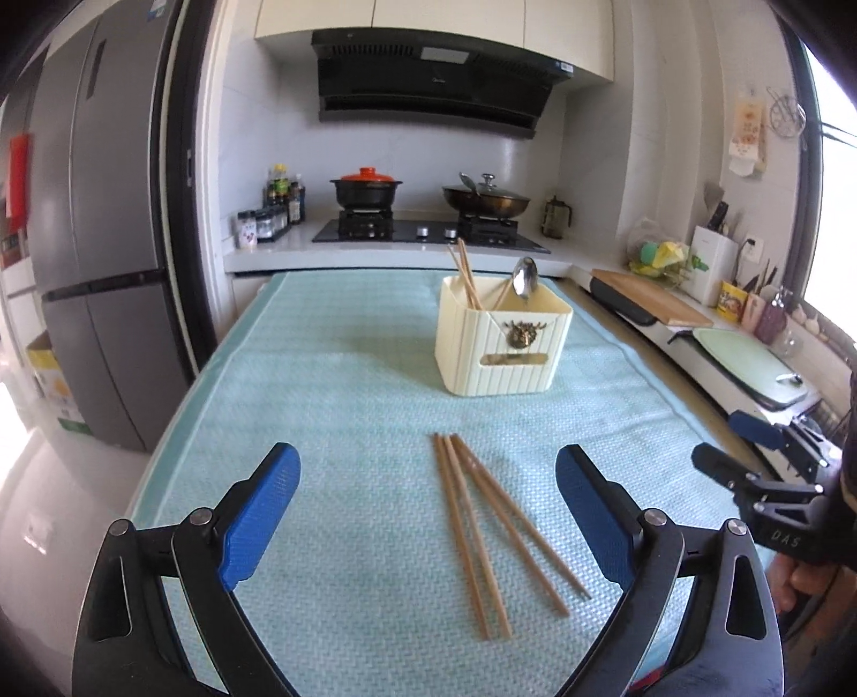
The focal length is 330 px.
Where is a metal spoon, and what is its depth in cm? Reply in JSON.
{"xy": [524, 279], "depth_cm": 47.5}
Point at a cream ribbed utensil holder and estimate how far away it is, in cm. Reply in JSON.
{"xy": [501, 343], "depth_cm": 39.4}
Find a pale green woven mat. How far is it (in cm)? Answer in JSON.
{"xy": [332, 386], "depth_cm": 43.2}
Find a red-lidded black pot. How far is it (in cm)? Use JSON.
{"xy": [367, 190], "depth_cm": 95.6}
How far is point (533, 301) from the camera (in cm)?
48.2
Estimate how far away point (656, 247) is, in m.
0.839
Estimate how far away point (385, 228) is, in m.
1.031
